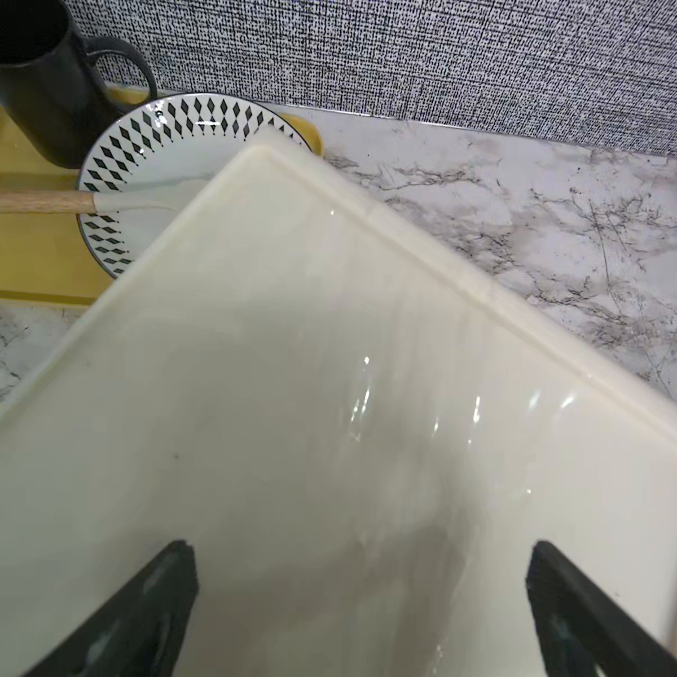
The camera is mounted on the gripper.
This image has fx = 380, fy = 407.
jaw tip to the black mug located at 20,43 distance: 43.6 centimetres
end effector aim correction toward the patterned white plate located at 181,135: Left 16.0 centimetres and up 9.3 centimetres
required gripper move to reach the yellow tray located at 5,257: Left 29.2 centimetres, up 0.7 centimetres and forward 25.2 centimetres
